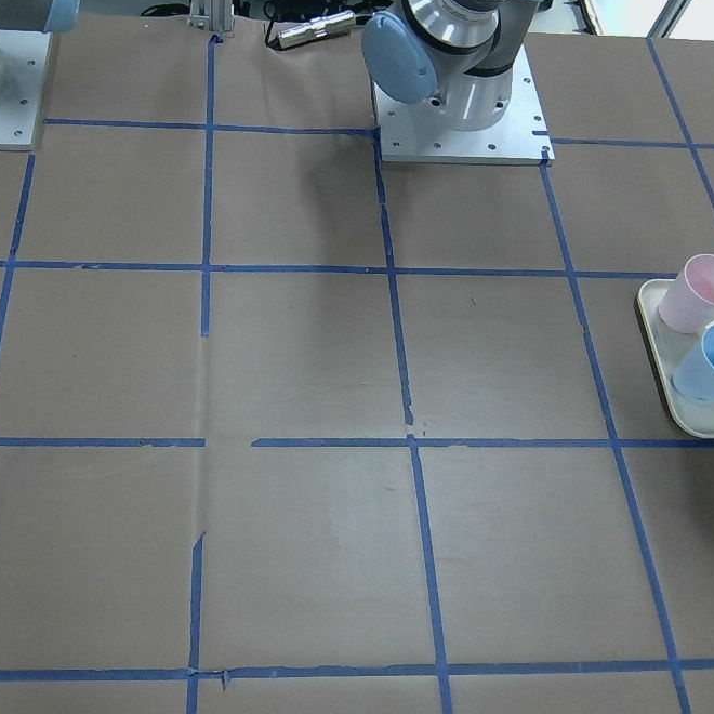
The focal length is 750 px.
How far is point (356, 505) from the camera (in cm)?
82.7
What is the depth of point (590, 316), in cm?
95.5
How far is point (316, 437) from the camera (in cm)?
86.1
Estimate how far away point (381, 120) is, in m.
1.096
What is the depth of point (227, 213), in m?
1.011
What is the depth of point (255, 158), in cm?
106.6
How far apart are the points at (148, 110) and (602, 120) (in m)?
0.684
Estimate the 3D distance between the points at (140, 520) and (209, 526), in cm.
7.4
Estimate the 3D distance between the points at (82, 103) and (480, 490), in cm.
76.5
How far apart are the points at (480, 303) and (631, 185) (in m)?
0.329
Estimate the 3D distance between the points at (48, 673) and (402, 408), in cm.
47.0
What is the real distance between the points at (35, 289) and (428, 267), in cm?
50.6
